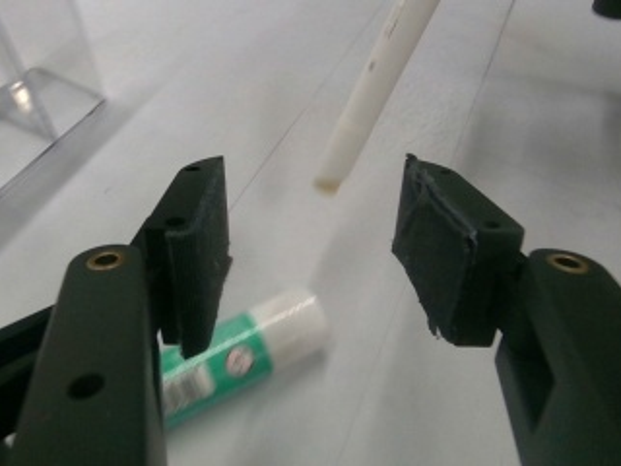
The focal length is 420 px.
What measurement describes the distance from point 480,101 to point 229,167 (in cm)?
17.3

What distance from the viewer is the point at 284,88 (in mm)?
266

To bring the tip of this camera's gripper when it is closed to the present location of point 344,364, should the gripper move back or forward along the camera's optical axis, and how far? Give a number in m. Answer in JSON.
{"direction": "forward", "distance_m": 0.068}

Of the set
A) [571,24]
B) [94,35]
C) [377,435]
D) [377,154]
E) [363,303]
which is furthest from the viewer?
[571,24]

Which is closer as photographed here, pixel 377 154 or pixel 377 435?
pixel 377 435

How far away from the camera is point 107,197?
0.204 meters

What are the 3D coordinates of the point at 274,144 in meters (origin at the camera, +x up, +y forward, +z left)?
(0.050, 0.238, 0.021)

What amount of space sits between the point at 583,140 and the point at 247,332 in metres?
0.249

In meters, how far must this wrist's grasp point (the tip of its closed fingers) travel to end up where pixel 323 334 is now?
0.069

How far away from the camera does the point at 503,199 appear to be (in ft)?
0.782

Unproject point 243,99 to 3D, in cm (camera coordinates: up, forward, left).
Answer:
(8.1, 25.5, 4.1)

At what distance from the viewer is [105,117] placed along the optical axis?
0.763 feet

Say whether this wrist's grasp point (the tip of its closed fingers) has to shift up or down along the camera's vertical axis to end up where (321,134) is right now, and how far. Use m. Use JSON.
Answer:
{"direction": "up", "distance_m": 0.053}

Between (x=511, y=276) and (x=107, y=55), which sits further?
(x=107, y=55)

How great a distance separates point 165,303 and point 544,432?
69mm

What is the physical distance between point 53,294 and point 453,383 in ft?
0.567

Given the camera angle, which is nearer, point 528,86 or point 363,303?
point 363,303

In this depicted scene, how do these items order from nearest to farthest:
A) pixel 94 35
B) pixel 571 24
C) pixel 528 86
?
pixel 94 35
pixel 528 86
pixel 571 24

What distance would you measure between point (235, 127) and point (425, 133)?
0.376ft

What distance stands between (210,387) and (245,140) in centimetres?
14.1

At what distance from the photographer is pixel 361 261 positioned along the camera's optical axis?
0.669 feet

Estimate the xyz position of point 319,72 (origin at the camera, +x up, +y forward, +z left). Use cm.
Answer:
(10.6, 27.9, -0.5)

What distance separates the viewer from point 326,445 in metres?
0.157

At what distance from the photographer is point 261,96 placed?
0.259 meters

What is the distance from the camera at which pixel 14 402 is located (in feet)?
0.208

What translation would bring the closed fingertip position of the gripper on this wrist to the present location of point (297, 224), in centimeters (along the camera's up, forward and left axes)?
(0.0, 10.3, 0.5)

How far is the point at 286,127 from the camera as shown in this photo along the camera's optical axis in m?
0.247
